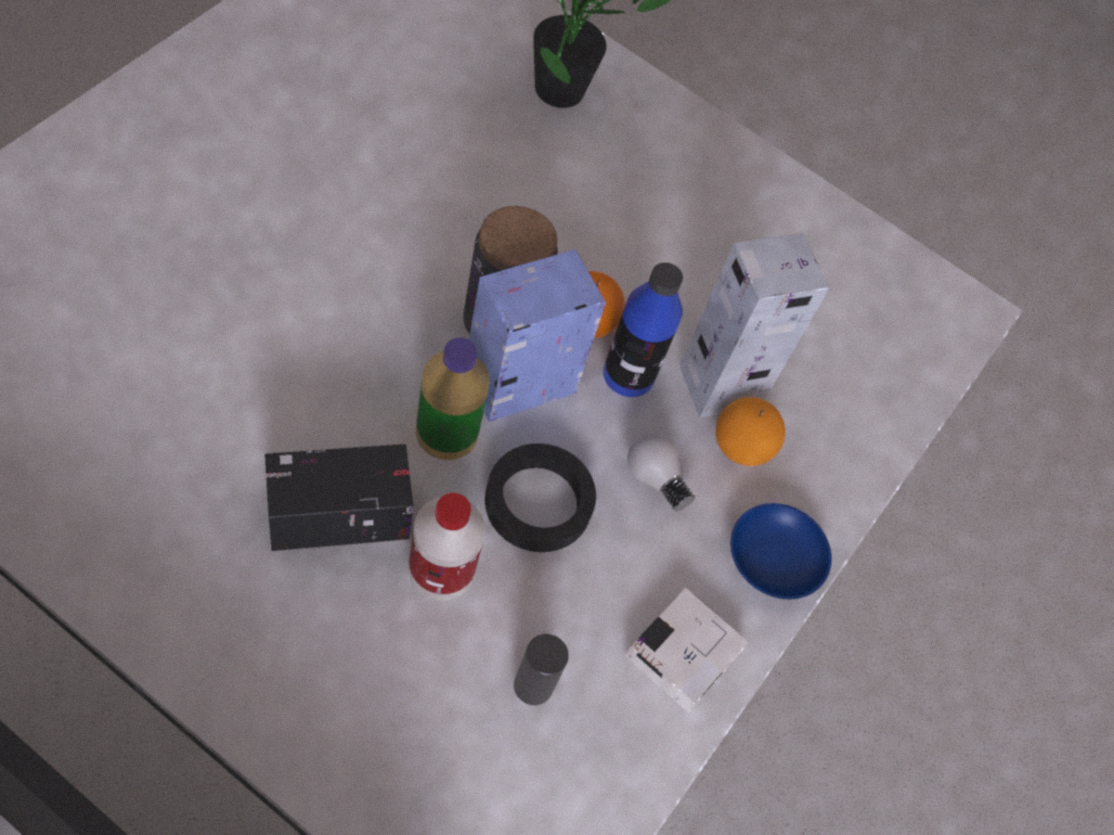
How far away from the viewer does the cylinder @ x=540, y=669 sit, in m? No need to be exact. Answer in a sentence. The camera sees the cylinder @ x=540, y=669 at a depth of 1.1 m.
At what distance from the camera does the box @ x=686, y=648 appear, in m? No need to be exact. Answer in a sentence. The estimated depth of the box @ x=686, y=648 from the camera is 1.2 m.
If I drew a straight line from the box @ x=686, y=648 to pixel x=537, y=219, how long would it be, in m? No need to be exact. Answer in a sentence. Measured in 3D, the distance from the box @ x=686, y=648 to pixel x=537, y=219 is 0.4 m.
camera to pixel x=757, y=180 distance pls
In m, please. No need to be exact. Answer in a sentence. Measured from the camera, pixel x=757, y=180 is 1.5 m away.
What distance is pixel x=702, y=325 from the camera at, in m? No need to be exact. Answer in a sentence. Pixel x=702, y=325 sits 1.3 m from the camera.
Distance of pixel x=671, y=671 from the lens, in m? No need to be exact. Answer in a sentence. Pixel x=671, y=671 sits 1.2 m from the camera.
